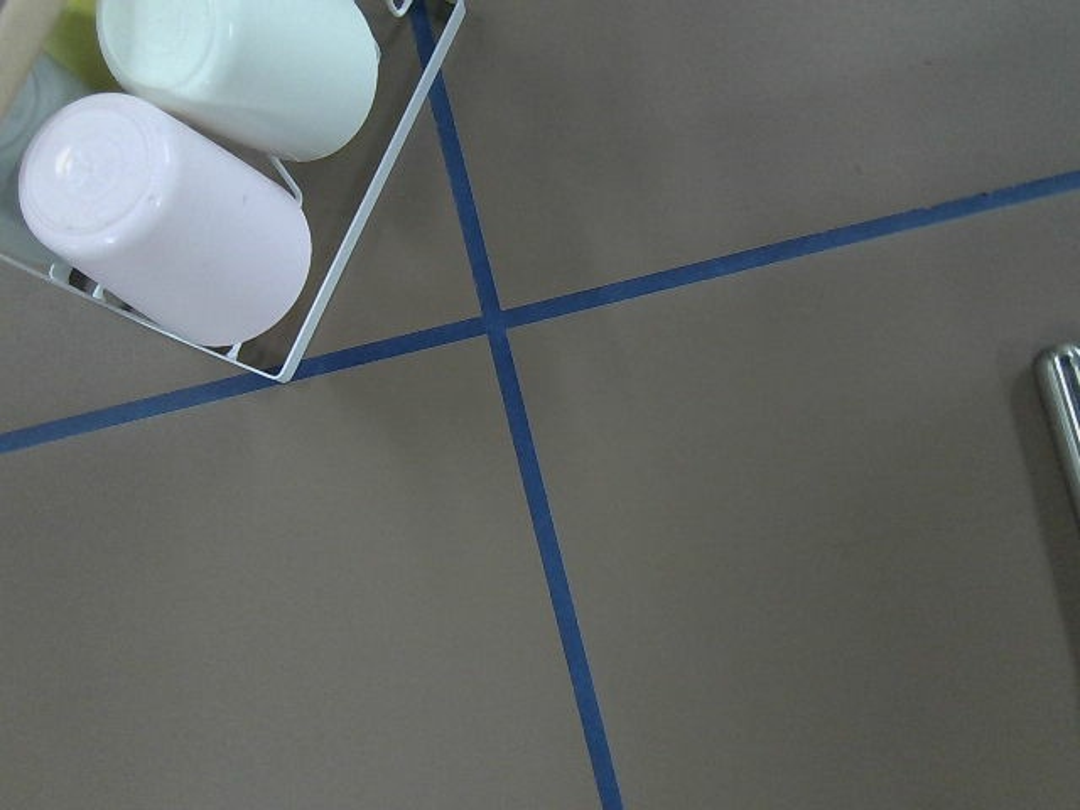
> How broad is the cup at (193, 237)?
roughly 6.3 cm
